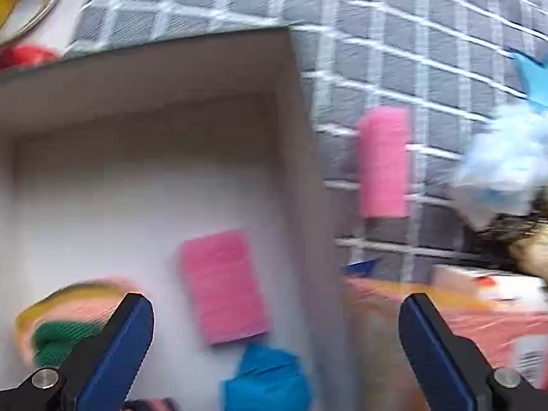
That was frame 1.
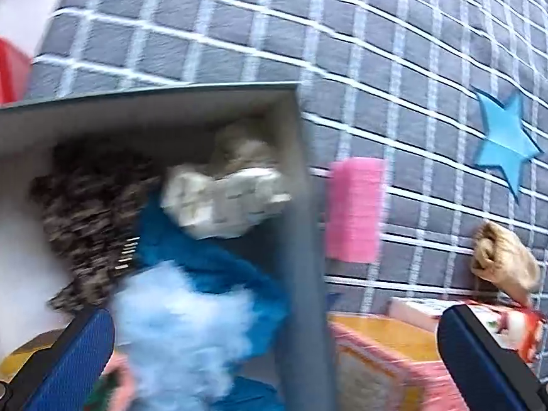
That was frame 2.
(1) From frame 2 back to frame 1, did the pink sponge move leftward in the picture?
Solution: Yes.
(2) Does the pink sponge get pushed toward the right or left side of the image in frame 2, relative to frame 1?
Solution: Right.
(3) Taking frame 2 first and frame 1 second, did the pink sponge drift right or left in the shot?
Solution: Left.
